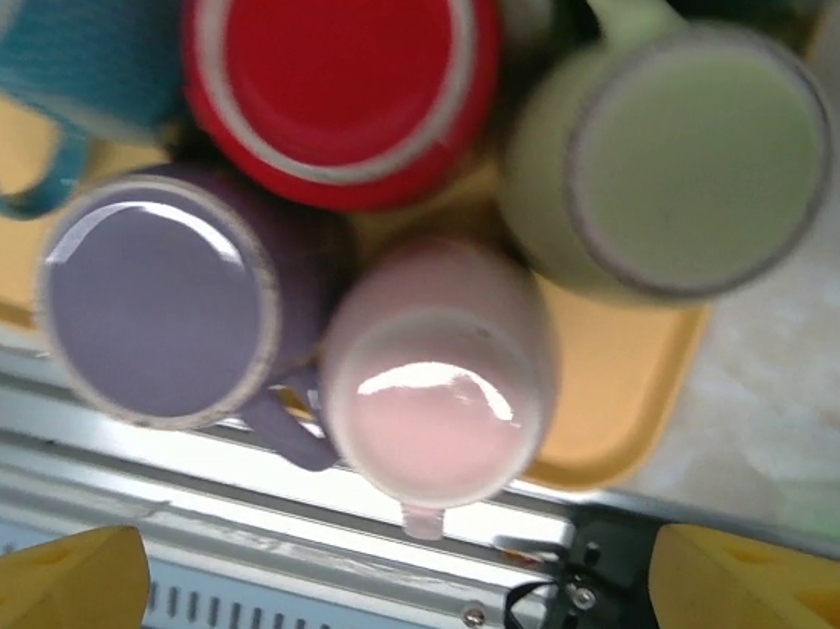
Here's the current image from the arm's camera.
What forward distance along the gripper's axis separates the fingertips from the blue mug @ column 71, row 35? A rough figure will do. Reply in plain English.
About 10 centimetres, forward only.
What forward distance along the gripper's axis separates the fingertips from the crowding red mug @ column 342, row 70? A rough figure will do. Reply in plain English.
About 10 centimetres, forward only.
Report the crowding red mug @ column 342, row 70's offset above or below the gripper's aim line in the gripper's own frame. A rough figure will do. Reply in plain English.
The gripper should go 7 centimetres up.
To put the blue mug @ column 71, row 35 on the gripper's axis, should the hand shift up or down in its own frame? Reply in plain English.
It's up.
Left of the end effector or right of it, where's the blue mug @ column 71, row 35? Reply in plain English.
Left!
